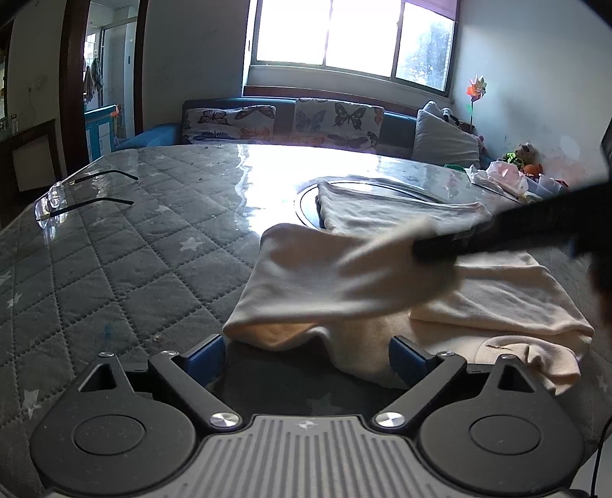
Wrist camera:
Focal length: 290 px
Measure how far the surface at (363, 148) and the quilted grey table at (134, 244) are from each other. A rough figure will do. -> roughly 181 centimeters
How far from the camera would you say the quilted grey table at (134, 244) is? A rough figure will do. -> roughly 25 centimeters
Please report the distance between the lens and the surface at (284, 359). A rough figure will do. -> roughly 17 centimeters
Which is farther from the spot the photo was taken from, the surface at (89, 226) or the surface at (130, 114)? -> the surface at (130, 114)
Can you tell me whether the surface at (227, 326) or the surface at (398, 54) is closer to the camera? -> the surface at (227, 326)
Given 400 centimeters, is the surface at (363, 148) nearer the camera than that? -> yes
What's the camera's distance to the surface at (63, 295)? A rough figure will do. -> roughly 18 centimeters
